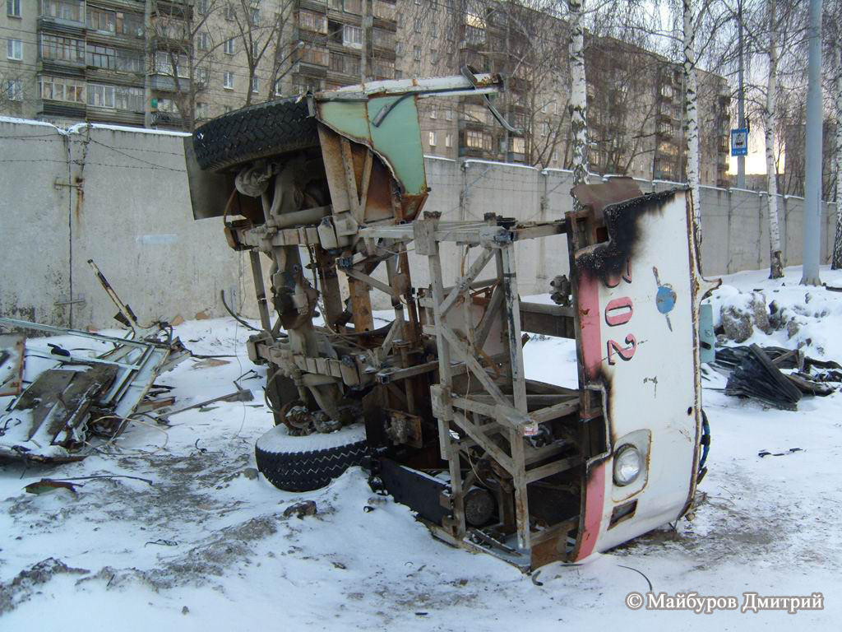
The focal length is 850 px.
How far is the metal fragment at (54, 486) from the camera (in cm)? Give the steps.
Edge pixels: (24, 487), (76, 486)
Physical size ≈ 32.9 cm
Size in the image = √((76 - 24)² + (487 - 486)²) = 52 px
Depth = focal length · physical size / size in the image = 850 · 32.9 / 52 = 537.8 cm
